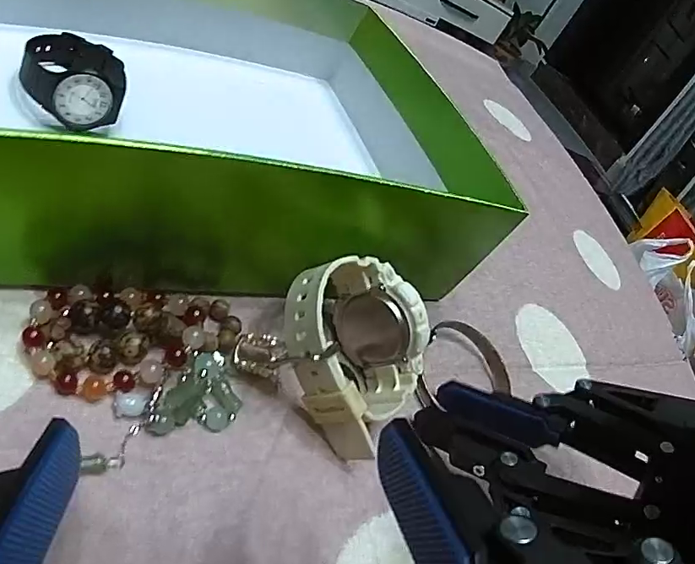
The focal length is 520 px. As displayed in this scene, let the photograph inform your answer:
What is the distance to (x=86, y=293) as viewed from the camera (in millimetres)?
171

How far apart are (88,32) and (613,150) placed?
9.022 feet

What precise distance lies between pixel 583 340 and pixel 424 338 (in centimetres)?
21.0

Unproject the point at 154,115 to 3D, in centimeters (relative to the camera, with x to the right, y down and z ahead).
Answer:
(-10.1, -9.2, 25.7)

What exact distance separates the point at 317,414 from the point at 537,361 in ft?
0.575

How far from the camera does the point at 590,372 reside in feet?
1.108

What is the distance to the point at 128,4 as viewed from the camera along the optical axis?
0.269m

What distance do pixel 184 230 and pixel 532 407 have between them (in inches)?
6.39

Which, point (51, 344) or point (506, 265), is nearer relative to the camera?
point (51, 344)

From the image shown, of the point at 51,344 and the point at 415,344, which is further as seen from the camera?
the point at 415,344

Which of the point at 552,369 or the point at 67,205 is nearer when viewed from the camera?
the point at 67,205

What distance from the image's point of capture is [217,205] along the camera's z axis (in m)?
0.164

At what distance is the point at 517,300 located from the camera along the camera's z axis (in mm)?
335

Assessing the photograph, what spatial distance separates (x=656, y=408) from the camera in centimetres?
20.0

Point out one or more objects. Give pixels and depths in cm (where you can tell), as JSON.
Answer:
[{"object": "cream watch", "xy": [358, 338], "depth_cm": 22.2}, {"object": "black watch", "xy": [75, 80], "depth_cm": 20.2}, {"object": "jade-green bracelet", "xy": [198, 401]}, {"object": "green box", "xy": [193, 211], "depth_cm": 16.2}]

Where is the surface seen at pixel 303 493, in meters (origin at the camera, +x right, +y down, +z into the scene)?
(-0.013, 0.077, 0.178)

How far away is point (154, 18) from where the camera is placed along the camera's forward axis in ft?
0.936

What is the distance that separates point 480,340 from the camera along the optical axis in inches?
11.20
